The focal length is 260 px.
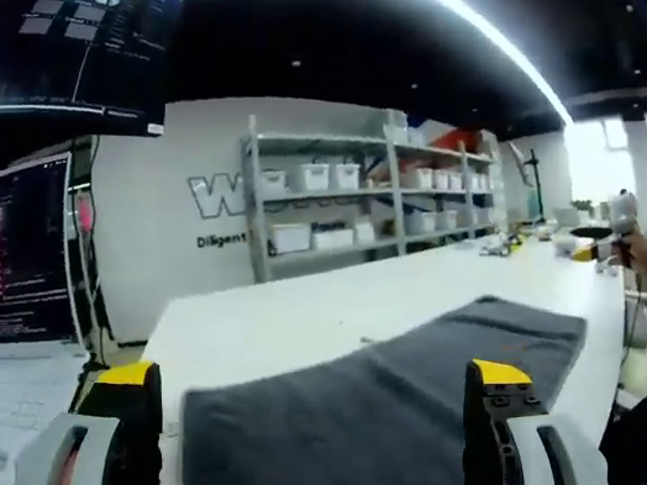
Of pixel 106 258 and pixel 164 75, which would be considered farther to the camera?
pixel 106 258

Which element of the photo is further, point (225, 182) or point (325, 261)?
point (325, 261)

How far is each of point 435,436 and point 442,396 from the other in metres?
0.075

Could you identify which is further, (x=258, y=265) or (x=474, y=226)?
(x=474, y=226)

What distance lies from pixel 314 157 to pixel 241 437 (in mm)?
3096

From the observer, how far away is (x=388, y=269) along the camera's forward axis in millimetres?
1133

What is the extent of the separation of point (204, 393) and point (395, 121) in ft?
10.766

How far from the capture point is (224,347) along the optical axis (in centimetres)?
50.5

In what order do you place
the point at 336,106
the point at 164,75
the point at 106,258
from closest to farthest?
the point at 164,75 < the point at 106,258 < the point at 336,106

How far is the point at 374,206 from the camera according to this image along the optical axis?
3.491 meters

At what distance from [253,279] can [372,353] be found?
2.469 meters

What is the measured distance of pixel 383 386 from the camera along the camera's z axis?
1.085 feet

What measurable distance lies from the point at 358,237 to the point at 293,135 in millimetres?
1332

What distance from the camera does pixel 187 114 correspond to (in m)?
2.389

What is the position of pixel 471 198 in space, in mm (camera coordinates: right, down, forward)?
(2258, -688, 3525)

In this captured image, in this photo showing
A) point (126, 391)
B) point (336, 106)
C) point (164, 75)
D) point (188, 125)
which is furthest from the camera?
point (336, 106)

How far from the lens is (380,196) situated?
11.606ft

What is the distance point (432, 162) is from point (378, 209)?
1.391 m

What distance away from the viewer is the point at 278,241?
2510 mm

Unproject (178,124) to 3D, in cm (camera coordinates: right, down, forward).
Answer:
(-156.5, -131.7, 234.7)

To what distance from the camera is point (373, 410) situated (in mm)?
282

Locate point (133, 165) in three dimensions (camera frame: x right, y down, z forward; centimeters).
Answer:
(-192.8, -80.9, 209.9)

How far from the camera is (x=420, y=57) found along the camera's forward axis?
238.4 cm
